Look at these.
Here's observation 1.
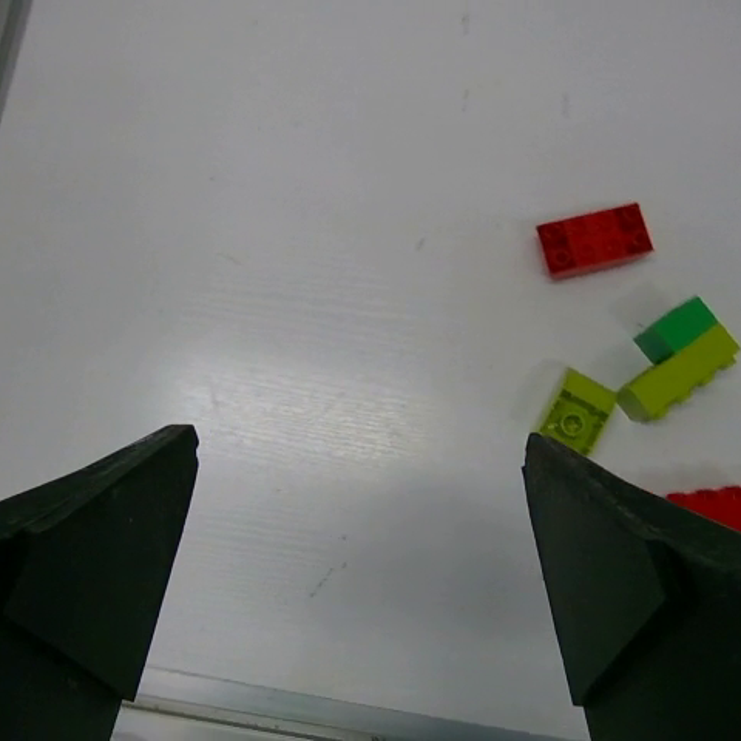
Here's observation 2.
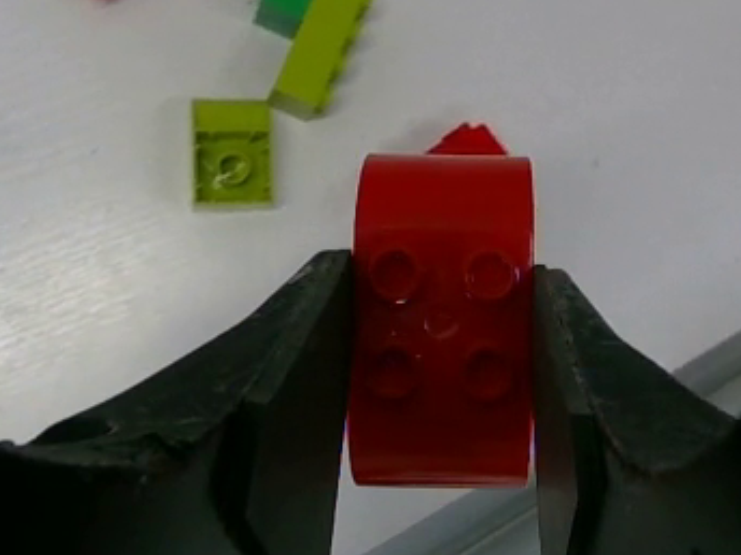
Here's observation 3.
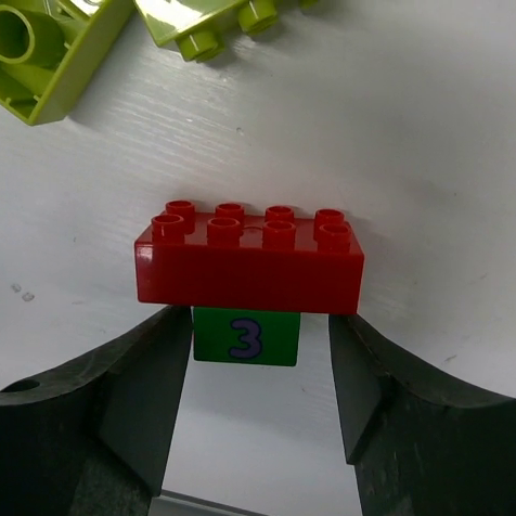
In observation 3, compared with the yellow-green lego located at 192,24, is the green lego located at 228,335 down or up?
down
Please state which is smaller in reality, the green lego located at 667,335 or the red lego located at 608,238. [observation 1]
green lego
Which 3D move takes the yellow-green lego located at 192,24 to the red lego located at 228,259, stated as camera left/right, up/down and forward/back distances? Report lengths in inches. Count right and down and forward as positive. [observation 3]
(+0.2, +2.1, +0.7)
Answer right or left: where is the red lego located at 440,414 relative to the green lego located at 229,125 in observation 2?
right
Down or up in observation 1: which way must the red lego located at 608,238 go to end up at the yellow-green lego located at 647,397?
down
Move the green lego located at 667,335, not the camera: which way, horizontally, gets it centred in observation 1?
left
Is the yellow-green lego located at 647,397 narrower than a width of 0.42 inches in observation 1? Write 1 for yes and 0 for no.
0
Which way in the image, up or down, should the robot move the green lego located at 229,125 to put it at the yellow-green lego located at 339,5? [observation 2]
up
